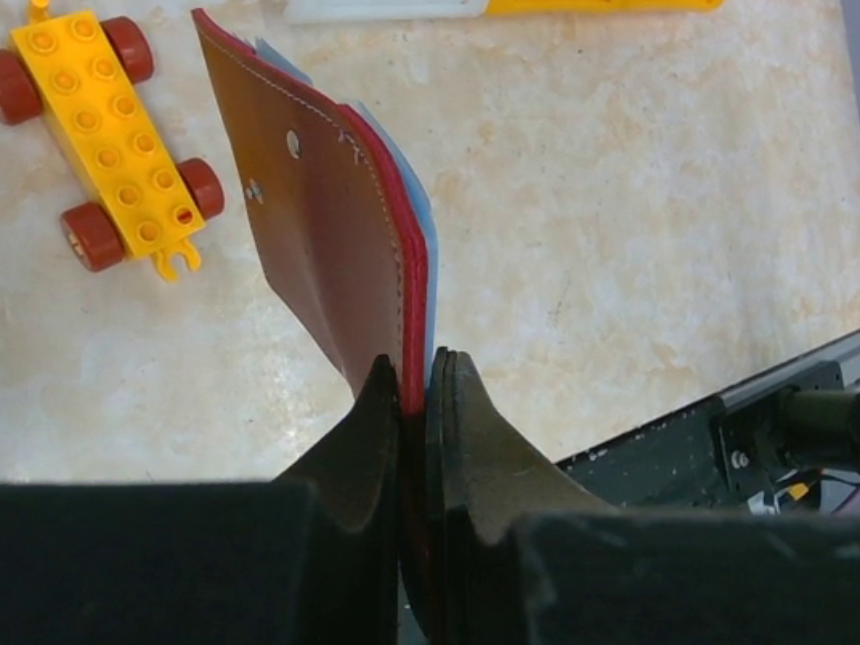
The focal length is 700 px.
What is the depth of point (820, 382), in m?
0.61
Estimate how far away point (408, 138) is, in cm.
38.5
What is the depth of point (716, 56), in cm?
56.9
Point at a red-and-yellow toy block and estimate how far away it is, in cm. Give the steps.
Location: (74, 61)
Opposite edges: (29, 6), (174, 256)
Span in pixels = √((174 - 29)² + (256 - 6)²) = 289 px
True span ≈ 10.9 cm
Distance = focal length · true span / span in pixels = 700 · 10.9 / 289 = 26.4 cm
